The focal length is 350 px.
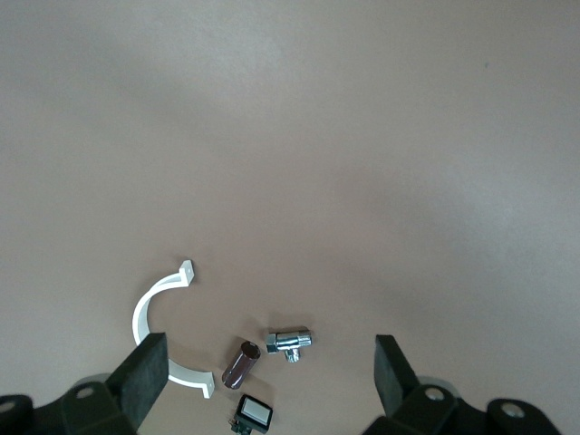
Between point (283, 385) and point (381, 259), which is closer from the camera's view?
point (381, 259)

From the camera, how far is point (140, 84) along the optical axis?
397mm

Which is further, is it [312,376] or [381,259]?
[312,376]

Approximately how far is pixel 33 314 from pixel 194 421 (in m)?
0.28

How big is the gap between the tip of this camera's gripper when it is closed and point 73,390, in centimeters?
8.2

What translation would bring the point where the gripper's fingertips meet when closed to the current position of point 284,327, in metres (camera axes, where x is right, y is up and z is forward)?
(-0.001, -0.080, 0.304)

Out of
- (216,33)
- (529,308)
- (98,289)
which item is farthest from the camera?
(98,289)

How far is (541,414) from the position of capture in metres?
0.09

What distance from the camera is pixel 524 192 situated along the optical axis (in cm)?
39.0

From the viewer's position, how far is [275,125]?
15.58 inches

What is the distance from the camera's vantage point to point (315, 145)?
0.40 metres

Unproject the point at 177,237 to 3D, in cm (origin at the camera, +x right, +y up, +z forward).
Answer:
(-14.7, -2.1, 44.7)

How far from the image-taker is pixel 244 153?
16.07 inches

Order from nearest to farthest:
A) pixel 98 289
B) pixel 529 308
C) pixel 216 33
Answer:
pixel 216 33
pixel 529 308
pixel 98 289

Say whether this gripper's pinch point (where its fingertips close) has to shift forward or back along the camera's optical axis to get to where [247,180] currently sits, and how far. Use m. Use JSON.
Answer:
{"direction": "forward", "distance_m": 0.253}

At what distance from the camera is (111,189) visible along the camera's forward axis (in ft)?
1.43

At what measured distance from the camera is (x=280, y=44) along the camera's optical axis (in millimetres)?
372

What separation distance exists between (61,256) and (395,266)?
44.1 cm

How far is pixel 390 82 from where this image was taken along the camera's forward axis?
37.2 centimetres

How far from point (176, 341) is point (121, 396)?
16.10 inches

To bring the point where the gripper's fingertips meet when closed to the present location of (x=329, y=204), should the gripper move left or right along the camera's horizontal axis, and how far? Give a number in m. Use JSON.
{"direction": "right", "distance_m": 0.053}

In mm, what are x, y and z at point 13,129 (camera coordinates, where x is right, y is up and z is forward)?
(-342, 113, 426)

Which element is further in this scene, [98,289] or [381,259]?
[98,289]

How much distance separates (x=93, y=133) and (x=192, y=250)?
18.3cm

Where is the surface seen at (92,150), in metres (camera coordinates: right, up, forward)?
(-0.243, 0.086, 0.424)

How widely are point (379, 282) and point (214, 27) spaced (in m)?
0.35

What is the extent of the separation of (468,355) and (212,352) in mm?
343
